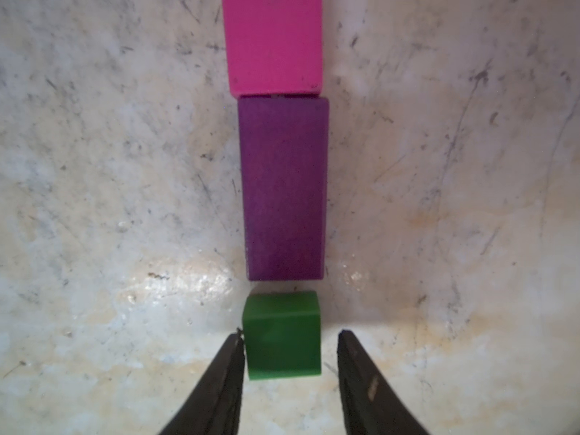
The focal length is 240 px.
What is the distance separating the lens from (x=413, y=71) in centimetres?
9.0

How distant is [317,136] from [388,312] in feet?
0.27

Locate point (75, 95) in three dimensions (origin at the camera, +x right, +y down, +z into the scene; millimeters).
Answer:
(-79, -42, 87)

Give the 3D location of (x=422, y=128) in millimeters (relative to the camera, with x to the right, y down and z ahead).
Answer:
(51, -32, 95)

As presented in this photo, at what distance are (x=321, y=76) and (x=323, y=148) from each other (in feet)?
0.07

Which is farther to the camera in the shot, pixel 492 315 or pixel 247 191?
pixel 492 315

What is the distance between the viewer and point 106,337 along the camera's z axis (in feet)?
0.36

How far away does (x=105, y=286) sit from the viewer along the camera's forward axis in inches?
4.14

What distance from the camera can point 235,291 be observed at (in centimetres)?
10.9

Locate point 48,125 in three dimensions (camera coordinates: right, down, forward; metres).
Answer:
(-0.091, -0.032, 0.089)

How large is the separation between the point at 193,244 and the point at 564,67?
0.517 ft

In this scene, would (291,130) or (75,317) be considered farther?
(75,317)

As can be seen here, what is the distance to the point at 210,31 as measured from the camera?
8.5 cm

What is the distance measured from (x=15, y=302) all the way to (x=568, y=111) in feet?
0.79

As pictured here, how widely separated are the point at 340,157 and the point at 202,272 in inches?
2.89

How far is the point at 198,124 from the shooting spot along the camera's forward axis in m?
0.09

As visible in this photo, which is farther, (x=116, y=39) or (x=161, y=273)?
(x=161, y=273)

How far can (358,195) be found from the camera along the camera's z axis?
0.330ft

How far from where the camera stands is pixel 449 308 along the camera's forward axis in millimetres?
115

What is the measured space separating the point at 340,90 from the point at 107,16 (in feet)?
0.28

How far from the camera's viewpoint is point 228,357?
0.259 feet
